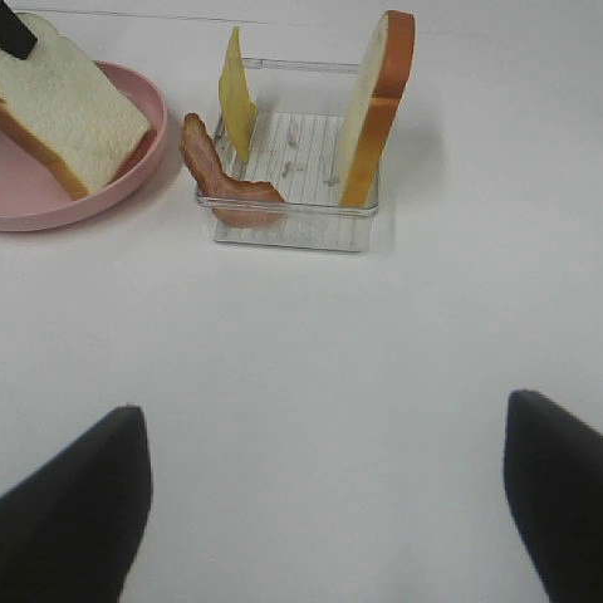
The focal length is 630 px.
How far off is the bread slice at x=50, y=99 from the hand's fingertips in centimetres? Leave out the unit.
44
